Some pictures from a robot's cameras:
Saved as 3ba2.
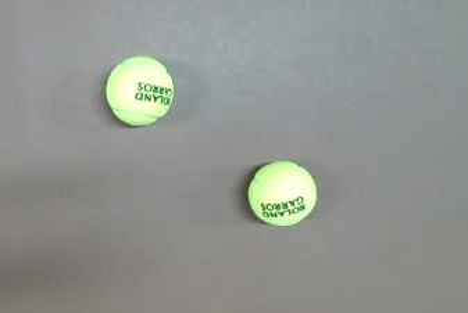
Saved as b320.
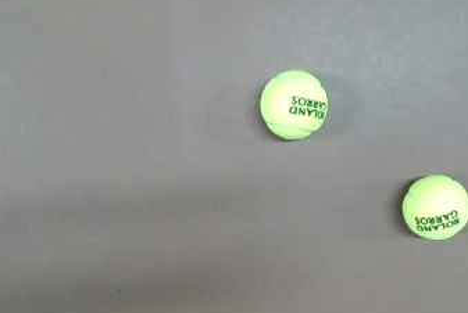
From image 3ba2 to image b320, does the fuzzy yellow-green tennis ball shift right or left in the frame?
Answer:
right
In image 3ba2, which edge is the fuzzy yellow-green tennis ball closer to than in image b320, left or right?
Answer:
left
